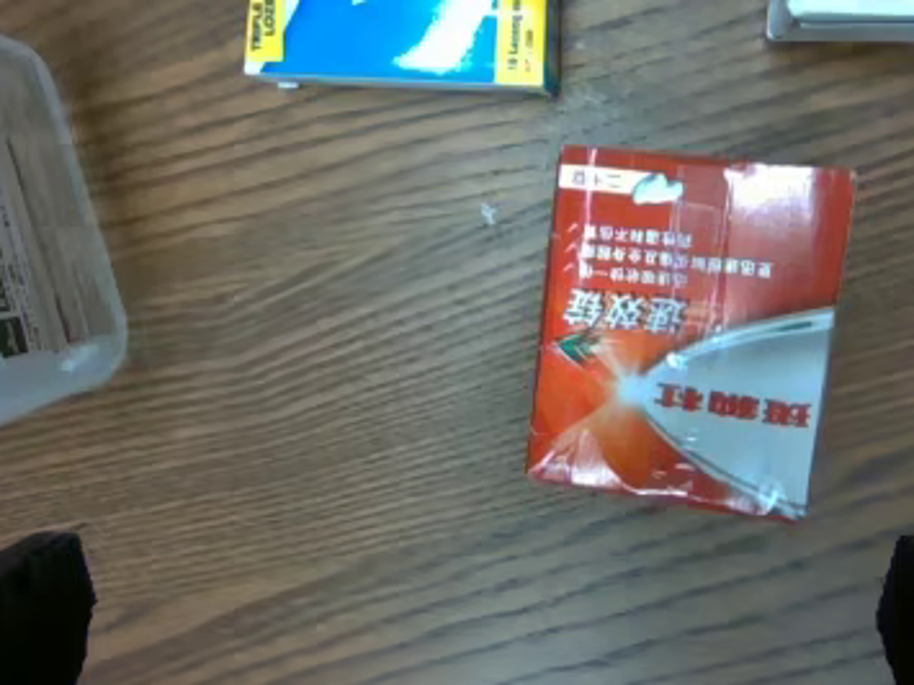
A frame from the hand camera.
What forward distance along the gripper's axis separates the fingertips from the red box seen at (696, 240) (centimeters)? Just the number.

11.6

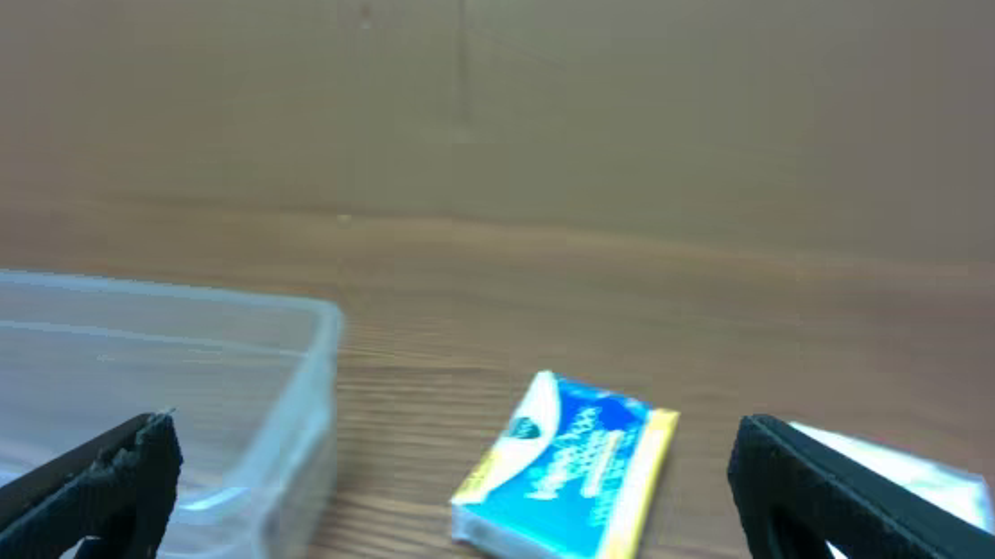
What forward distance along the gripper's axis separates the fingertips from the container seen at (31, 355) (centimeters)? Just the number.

22.6

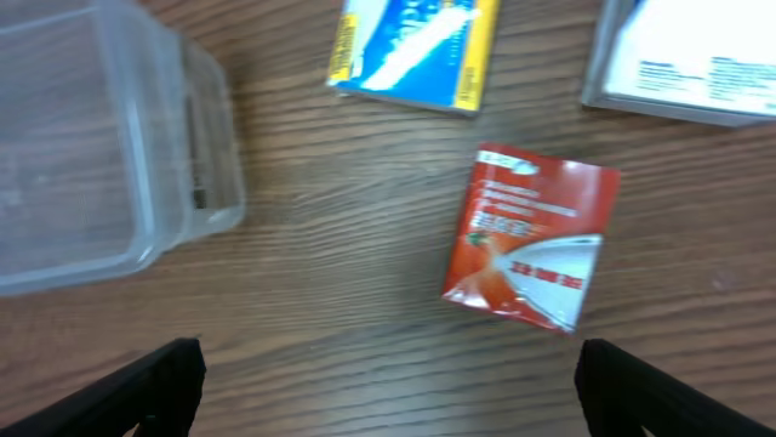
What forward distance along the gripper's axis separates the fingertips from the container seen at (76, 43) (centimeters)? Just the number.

21.7

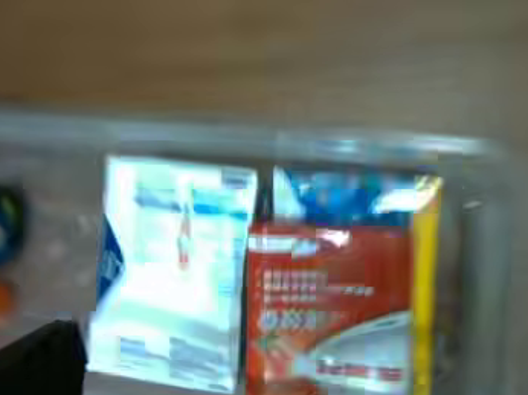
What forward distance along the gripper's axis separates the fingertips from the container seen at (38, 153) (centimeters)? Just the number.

20.8

